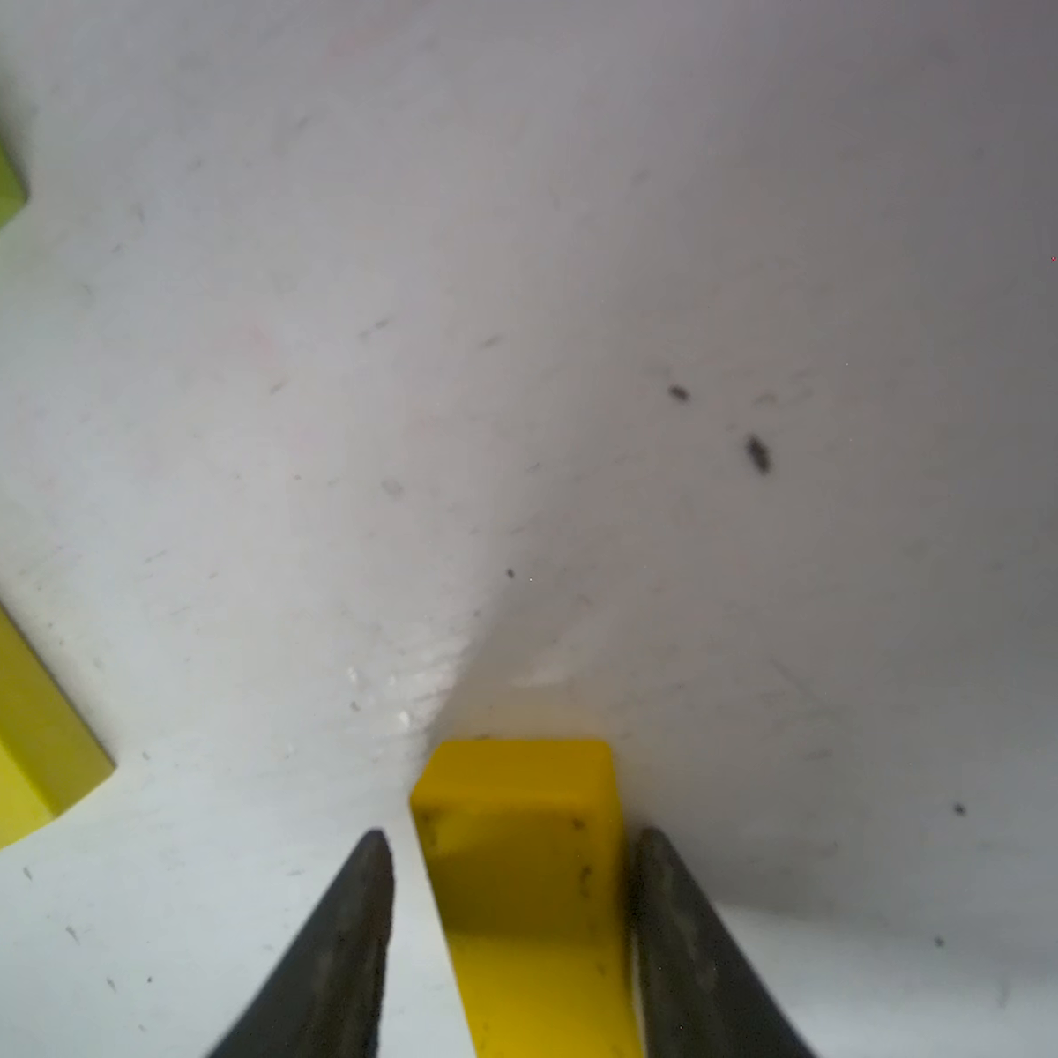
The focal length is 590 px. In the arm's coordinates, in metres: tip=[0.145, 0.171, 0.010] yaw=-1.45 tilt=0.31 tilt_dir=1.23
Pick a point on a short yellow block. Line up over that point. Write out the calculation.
Short yellow block: at (521, 825)
Spot straight below the gripper: (502, 864)
Gap right in the picture ~ 0.005 m
Gap up in the picture ~ 0.017 m
Picture right, in the arm's axes = (cos(yaw), sin(yaw)) = (cos(-1.45), sin(-1.45)) = (0.121, -0.993)
Picture up, in the arm's axes = (-sin(yaw), cos(yaw)) = (0.993, 0.121)
Move = gap right * picture right + gap up * picture up = 0.005 * (0.121, -0.993) + 0.017 * (0.993, 0.121) = (0.017, -0.003) m
New position = tip + move = (0.145, 0.171) + (0.017, -0.003) = (0.162, 0.168) m
Length of the move = sqrt(0.017**2 + (-0.003)**2) = 0.017 m
Lined up before moving (within 0.02 m)? 0.017 < 0.02, so yes
